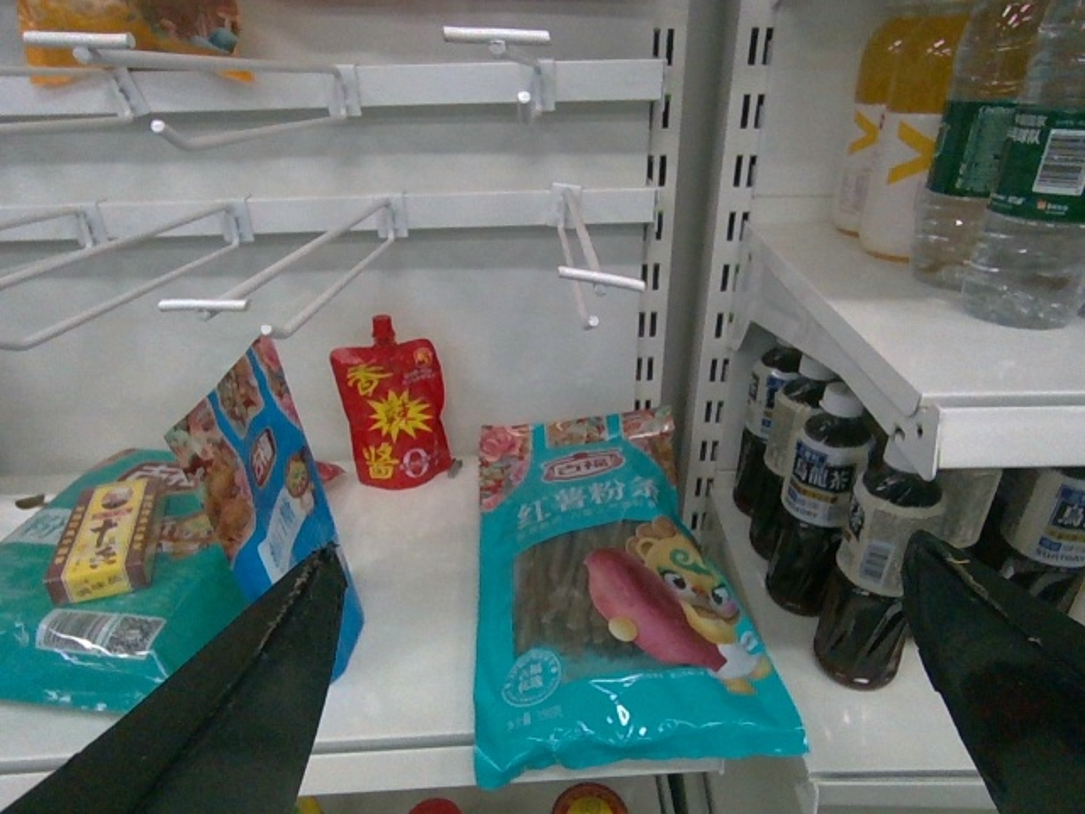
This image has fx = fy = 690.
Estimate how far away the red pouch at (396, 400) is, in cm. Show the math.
Physical span ≈ 9.2 cm
Edges: (346, 413), (443, 389)
Span in the image = √((443 - 346)² + (413 - 389)²) = 100 px
Distance from the camera = focal length · physical span / span in the image = 690 · 9.2 / 100 = 63.5 cm
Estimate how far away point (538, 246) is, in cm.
62.7
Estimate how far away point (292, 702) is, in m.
0.08
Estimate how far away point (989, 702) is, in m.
0.08
